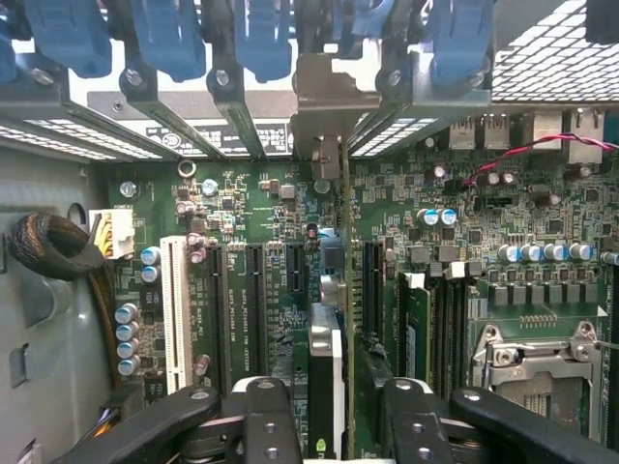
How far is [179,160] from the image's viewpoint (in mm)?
194

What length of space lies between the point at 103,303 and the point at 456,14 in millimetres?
194

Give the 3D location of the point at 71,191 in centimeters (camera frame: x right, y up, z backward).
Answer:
(-10.9, 2.0, -17.3)

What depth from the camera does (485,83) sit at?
9.3cm

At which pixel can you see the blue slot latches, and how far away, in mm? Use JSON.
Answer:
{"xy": [260, 40], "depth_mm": 78}

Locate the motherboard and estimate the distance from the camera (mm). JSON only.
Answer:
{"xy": [542, 212], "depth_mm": 208}

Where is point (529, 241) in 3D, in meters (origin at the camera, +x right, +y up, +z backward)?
(0.122, -0.003, -0.209)

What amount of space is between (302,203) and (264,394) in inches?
4.63

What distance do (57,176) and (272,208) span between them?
98mm

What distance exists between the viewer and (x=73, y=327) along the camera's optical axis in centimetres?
17.5

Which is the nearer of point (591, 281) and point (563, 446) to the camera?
point (563, 446)

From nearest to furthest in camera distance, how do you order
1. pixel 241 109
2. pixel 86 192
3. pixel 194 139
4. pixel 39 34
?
pixel 39 34 < pixel 241 109 < pixel 194 139 < pixel 86 192

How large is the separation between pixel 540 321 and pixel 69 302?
0.24 m

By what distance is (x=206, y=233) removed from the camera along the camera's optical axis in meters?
0.20

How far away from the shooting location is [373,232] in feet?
0.67

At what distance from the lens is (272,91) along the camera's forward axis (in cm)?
20.1

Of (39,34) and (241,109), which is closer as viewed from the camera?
(39,34)

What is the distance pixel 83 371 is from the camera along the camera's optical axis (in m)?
0.18

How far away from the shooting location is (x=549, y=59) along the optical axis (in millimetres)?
118

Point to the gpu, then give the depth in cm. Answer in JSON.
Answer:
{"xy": [327, 387], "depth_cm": 13.4}
